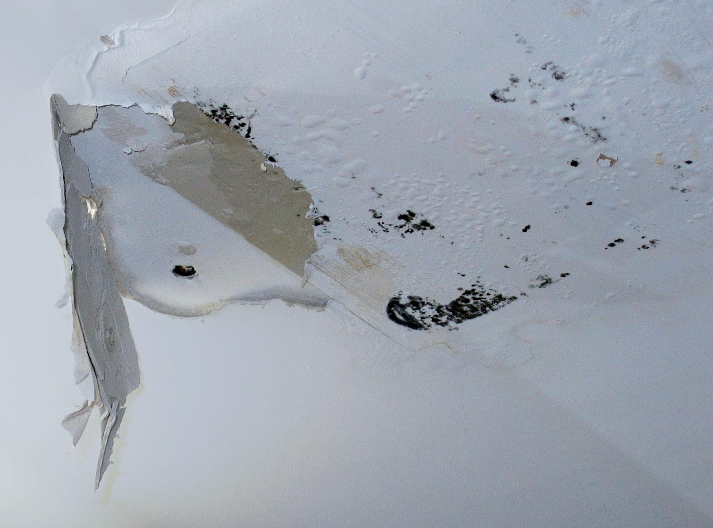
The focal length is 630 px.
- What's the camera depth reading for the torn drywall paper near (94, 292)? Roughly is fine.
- about 644 mm
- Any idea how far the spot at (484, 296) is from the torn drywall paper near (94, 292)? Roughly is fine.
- about 405 mm
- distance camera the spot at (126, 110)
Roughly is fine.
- about 575 mm
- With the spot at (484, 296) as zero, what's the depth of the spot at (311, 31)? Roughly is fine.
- about -123 mm
